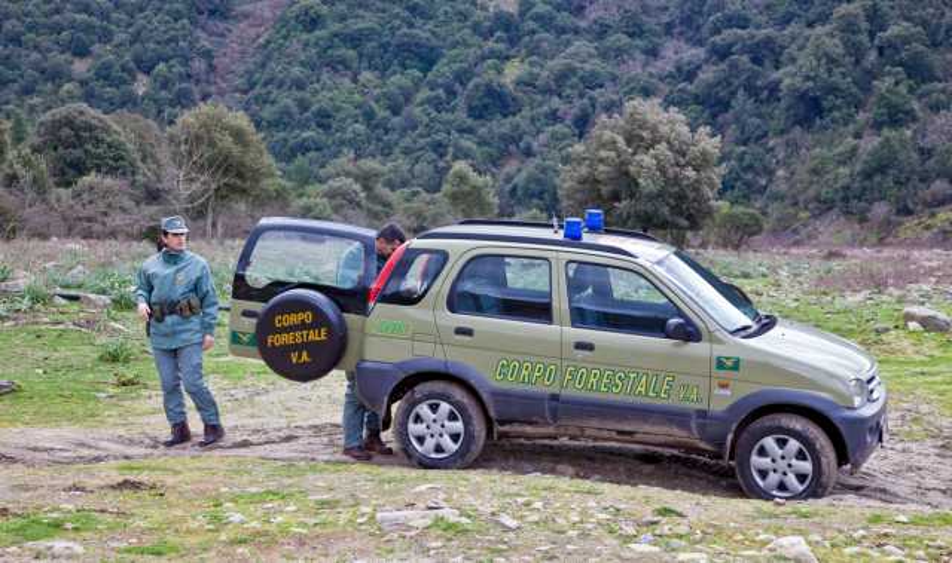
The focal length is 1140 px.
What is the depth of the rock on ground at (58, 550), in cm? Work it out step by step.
Edges: (26, 549), (85, 549)
True size ≈ 30.9 cm
Apparent size = 85 - 26 = 59 px
Depth = focal length × true size / apparent size = 1140 × 30.9 / 59 = 597.1 cm
